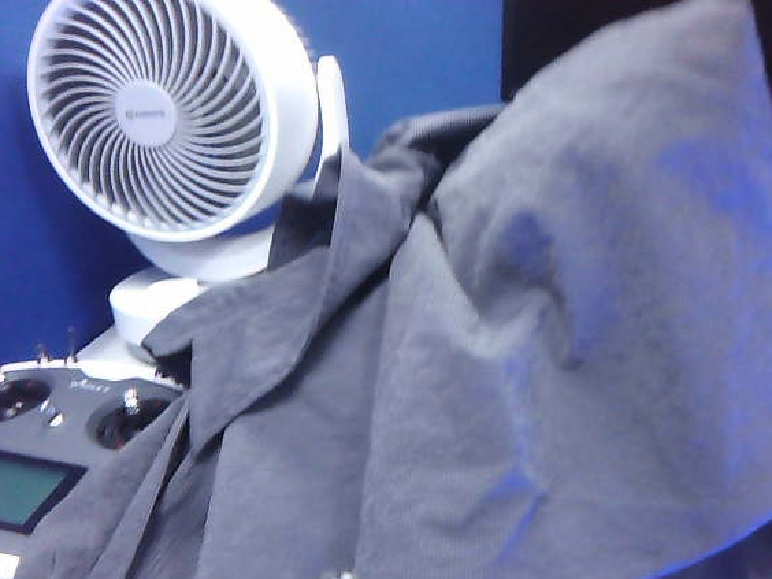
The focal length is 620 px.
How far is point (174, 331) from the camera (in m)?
0.322
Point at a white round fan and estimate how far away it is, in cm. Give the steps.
Location: (174, 108)
Edges: (66, 182), (338, 69)
Span in pixels = √((338 − 66)² + (182 − 69)²) = 295 px
Physical span ≈ 23.1 cm
Depth = focal length × physical span / span in pixels = 620 × 23.1 / 295 = 48.5 cm
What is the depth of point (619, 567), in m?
0.212
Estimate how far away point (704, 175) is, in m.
0.228
